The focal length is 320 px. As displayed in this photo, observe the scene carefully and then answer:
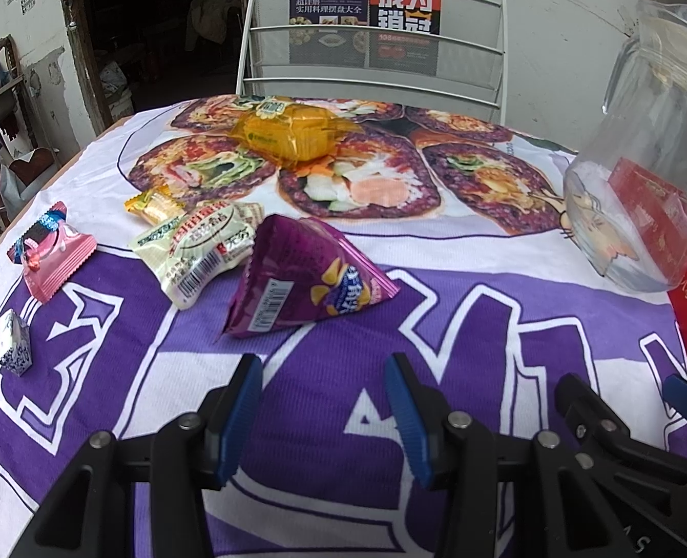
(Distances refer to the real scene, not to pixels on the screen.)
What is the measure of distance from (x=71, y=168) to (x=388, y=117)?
37.9cm

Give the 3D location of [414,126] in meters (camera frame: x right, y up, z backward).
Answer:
(0.074, 0.155, -0.291)

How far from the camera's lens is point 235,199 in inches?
7.90

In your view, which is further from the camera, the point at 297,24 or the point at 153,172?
the point at 297,24

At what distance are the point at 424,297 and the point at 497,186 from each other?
5.57 inches

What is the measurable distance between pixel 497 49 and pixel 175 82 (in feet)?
9.358

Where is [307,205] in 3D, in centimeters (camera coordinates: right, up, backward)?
(-2.3, 4.7, -19.8)

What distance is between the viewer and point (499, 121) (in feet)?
1.717

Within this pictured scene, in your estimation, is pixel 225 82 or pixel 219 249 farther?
pixel 225 82

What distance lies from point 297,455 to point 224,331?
0.059 metres

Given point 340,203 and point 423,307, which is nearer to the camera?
point 423,307

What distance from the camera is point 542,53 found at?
1.989ft

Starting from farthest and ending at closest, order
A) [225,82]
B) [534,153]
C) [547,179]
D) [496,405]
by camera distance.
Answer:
[225,82], [534,153], [547,179], [496,405]

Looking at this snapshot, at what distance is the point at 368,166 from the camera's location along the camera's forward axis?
232mm

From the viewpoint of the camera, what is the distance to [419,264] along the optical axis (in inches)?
6.63

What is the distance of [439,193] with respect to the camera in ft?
0.699

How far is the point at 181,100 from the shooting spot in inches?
71.15

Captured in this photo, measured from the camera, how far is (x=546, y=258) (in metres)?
0.178

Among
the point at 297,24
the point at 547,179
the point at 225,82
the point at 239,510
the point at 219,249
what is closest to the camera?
the point at 239,510

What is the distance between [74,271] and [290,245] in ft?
0.537

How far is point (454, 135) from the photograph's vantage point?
28.5 cm

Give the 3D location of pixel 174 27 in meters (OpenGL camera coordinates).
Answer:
(-1.654, 2.564, -2.068)

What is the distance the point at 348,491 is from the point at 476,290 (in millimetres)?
118
